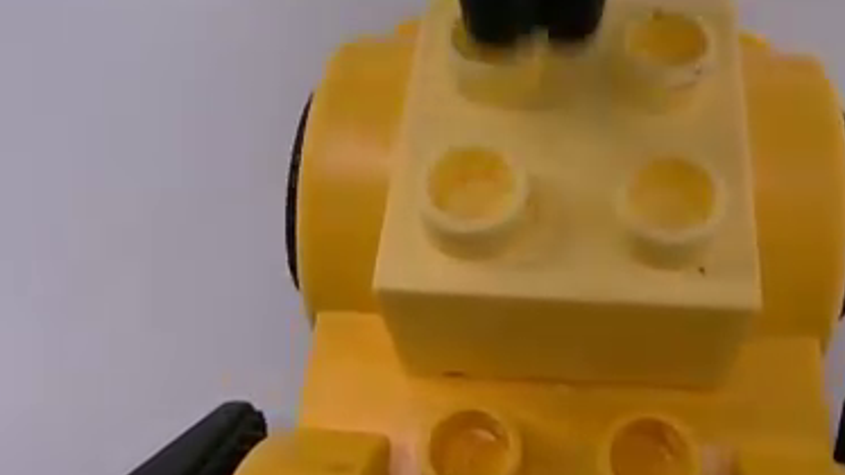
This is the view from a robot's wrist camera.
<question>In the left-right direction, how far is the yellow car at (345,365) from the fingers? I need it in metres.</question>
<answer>Left: 0.020 metres.</answer>
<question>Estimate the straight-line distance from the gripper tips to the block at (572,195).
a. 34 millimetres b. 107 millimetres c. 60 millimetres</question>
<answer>a. 34 millimetres</answer>
